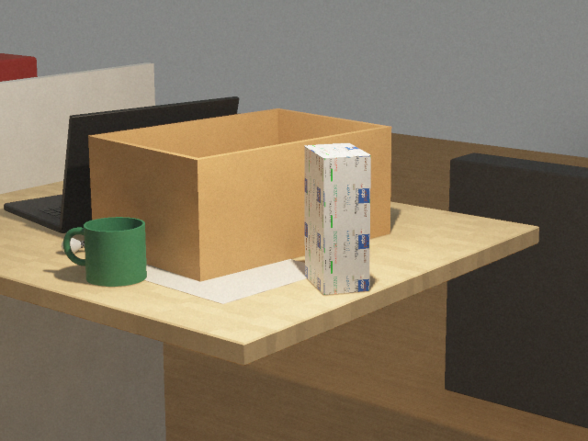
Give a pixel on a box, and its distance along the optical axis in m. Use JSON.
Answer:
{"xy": [337, 218], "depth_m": 1.620}

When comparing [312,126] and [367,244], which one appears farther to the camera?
[312,126]

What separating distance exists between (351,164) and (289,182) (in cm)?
19.5

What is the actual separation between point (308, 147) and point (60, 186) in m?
0.786

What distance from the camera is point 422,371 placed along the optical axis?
3.418 m

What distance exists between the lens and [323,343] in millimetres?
3649

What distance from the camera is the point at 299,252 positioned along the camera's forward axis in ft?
5.976

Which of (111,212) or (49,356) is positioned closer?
(111,212)

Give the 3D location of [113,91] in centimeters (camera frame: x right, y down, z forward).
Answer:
(-35.2, -25.2, 242.5)

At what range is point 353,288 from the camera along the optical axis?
1649 mm

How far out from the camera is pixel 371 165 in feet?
6.220

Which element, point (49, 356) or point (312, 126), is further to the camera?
point (49, 356)

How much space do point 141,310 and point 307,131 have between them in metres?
0.566

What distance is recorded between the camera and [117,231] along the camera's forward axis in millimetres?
1668

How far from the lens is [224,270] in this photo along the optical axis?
1729 millimetres

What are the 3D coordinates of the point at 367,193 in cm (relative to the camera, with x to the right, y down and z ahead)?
(9.5, -3.5, 162.3)

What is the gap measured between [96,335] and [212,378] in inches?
36.67

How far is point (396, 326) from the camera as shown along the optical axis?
3.791m
